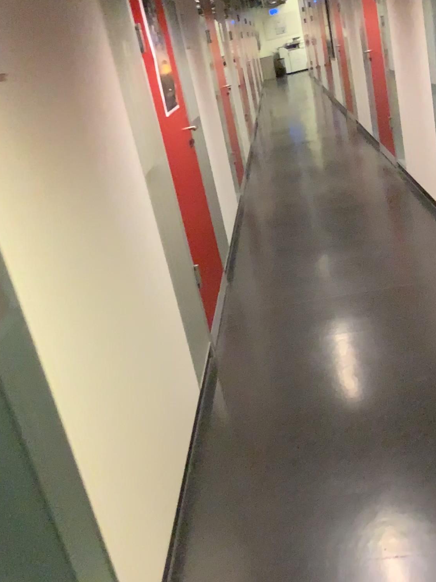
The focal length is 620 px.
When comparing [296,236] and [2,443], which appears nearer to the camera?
[2,443]

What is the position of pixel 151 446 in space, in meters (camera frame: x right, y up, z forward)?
(-0.21, -0.48, 1.91)

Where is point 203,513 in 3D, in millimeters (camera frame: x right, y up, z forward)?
(-50, -758, 2131)

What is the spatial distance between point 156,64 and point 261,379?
5.34 ft

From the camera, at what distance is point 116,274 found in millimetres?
1853

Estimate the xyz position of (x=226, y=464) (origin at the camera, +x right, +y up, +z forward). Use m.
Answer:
(0.03, -0.65, 2.35)

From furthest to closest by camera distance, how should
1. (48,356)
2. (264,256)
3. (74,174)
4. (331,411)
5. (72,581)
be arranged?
(264,256)
(331,411)
(74,174)
(72,581)
(48,356)

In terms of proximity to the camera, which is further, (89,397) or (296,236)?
(296,236)

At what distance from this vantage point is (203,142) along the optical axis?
405cm

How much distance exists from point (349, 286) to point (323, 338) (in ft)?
2.10

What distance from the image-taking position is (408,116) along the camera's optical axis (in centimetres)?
472

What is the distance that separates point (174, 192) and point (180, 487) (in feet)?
4.62

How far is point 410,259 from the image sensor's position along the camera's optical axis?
150 inches

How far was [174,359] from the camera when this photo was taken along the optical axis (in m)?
2.41

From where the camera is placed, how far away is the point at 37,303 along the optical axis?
1295 millimetres

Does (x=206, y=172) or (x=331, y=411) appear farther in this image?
(x=206, y=172)

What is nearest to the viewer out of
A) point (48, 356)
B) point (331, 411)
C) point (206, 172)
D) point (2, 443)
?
point (2, 443)

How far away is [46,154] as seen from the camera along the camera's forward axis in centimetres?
145

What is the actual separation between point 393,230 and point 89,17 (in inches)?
115

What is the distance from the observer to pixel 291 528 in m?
1.99

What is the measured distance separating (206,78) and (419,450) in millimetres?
3424

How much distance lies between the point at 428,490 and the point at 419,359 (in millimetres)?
835

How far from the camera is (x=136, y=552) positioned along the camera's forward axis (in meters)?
1.65
